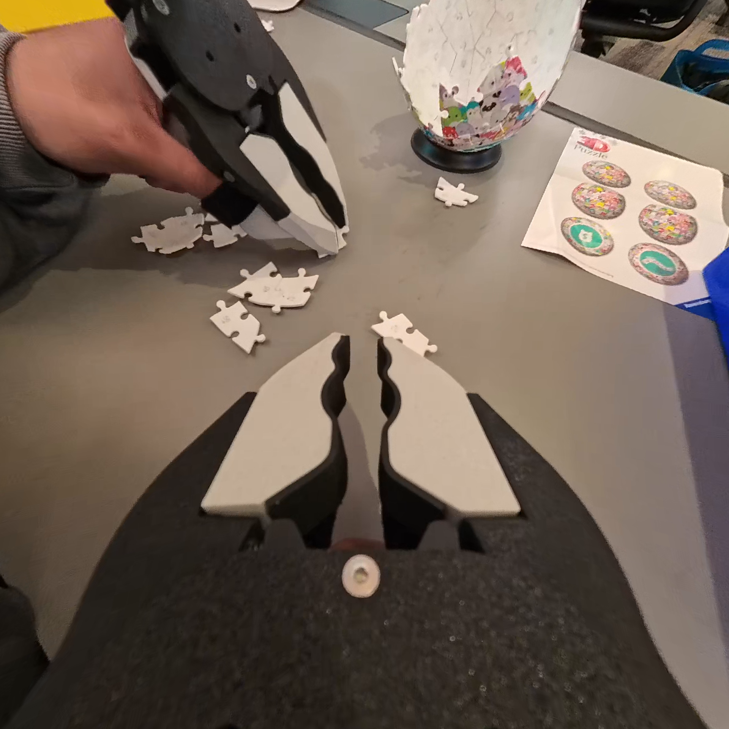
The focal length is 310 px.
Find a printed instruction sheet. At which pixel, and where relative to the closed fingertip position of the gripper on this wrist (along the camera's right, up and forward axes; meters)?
[631,213], offset (0.239, 0.125, 0.131)

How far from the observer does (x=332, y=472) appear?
7.1 centimetres

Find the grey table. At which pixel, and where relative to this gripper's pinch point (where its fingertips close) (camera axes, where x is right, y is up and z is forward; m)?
[513, 374], offset (0.097, -0.017, 0.056)

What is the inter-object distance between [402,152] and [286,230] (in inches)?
7.25

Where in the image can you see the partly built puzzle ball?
(485, 71)

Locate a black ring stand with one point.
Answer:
(455, 156)

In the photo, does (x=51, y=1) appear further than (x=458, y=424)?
Yes

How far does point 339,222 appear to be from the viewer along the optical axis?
9.43 inches

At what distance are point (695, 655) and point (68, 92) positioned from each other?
1.311ft

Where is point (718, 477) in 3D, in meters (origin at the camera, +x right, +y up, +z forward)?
(0.202, -0.064, 0.175)

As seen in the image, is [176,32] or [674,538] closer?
[176,32]

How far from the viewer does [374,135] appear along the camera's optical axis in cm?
31.6

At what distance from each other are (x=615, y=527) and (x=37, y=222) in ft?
1.326

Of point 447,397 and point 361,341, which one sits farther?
point 361,341

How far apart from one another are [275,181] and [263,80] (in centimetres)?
5.1

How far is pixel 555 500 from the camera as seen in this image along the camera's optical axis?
0.065 m

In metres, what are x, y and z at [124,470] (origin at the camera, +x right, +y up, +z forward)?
(-0.129, -0.057, 0.164)

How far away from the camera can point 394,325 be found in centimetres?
21.0

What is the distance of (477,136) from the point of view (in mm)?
253

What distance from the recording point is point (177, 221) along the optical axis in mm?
247

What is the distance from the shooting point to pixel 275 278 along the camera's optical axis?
22.4 centimetres
